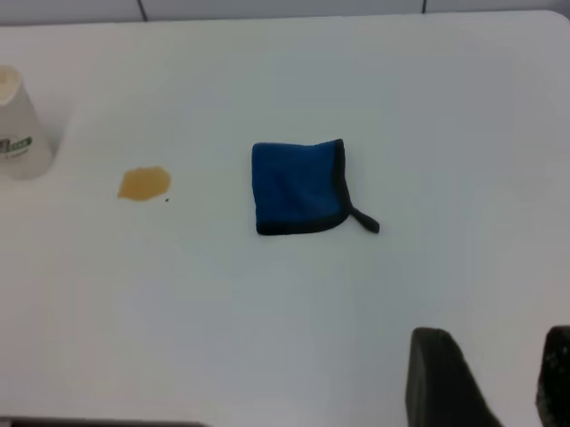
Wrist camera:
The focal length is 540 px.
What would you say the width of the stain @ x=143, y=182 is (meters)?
It's about 0.056 m across.
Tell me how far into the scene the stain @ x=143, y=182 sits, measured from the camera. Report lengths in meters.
0.623 m.
